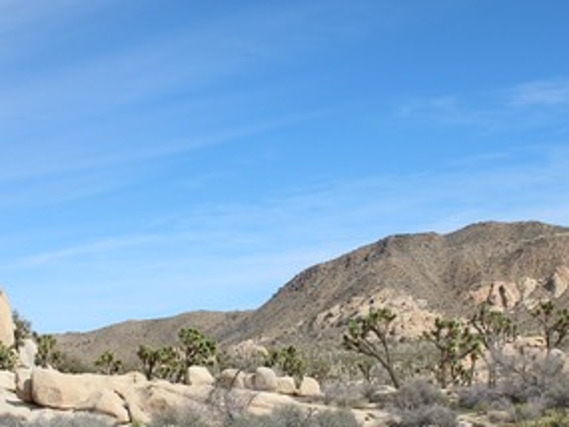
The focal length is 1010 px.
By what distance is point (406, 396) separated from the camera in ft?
140

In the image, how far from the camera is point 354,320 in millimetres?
60637

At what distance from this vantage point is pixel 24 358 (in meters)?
58.7

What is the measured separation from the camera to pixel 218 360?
61.6 meters

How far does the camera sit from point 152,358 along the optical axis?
54231 mm

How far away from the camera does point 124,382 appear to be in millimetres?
40612

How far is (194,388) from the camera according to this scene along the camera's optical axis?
4205 cm

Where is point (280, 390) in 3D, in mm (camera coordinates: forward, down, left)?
(50460, 8901, 229)

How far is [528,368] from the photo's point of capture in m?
54.9

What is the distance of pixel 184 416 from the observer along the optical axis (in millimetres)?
36110
